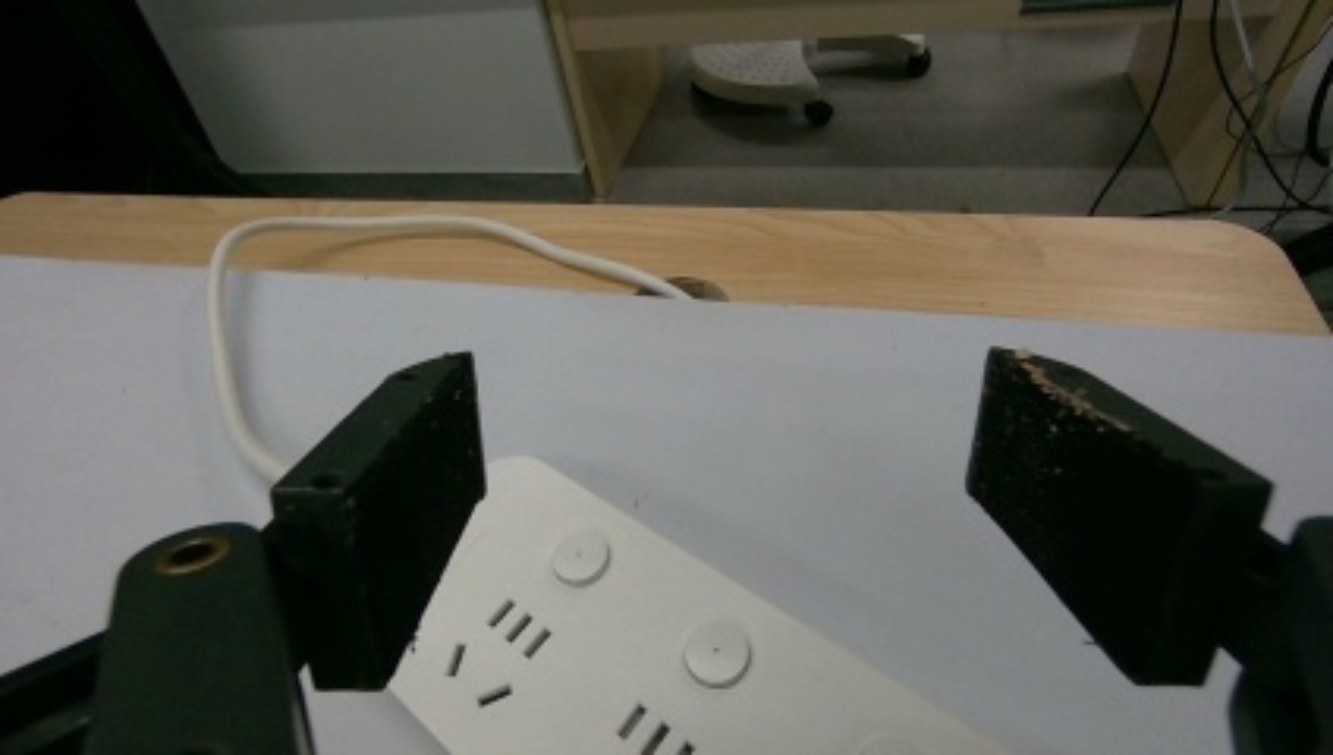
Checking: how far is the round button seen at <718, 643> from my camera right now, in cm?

It's roughly 15.0 cm from the lens.

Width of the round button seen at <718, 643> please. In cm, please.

Around 1.4 cm across.

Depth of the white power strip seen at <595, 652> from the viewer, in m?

Depth: 0.155 m.

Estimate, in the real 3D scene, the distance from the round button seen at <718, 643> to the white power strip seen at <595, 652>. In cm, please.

The distance is about 2.8 cm.

